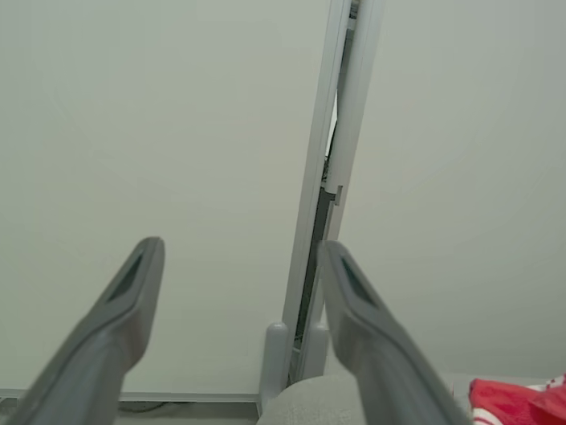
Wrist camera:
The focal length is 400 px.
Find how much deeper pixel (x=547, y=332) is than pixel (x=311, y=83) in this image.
22.1 centimeters, approximately.
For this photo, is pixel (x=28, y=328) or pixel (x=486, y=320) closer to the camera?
Pixel (x=28, y=328) is closer.
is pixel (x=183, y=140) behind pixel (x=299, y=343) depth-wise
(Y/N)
N
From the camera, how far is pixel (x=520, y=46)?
The depth is 63.4 centimeters.
